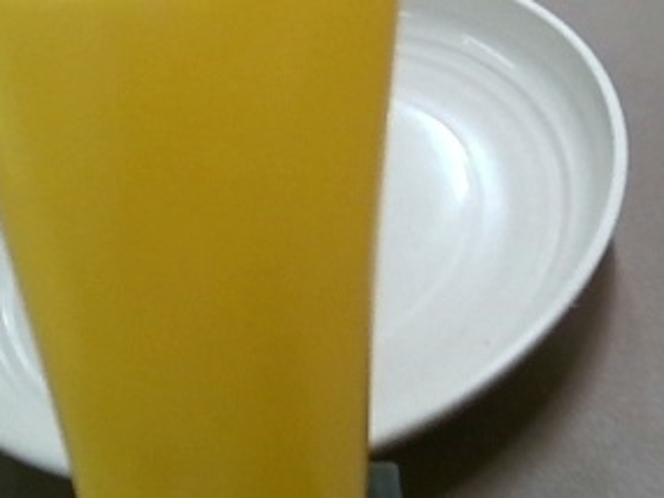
* **distance from camera to the bottle seen at x=168, y=233:** 0.084 m
* **the point at x=106, y=57 z-depth:** 0.074 m
* **distant one of the point at x=43, y=33, the point at x=425, y=271:** The point at x=425, y=271
* **straight-line distance the point at x=73, y=238 to the bottle seen at x=168, y=233:** 0.009 m
* **line length the point at x=43, y=33 to the point at x=248, y=285:** 0.030 m
